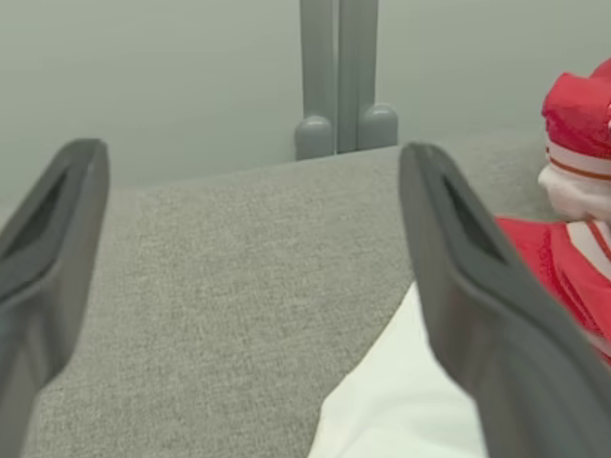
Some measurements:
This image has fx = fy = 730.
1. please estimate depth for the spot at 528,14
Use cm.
roughly 71.8 cm
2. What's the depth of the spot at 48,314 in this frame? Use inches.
roughly 3.2 in
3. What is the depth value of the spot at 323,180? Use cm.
roughly 41.7 cm
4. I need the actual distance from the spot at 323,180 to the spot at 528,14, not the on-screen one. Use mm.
roughly 411 mm
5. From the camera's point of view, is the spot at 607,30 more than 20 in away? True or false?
true
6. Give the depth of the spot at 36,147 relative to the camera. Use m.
roughly 0.663 m
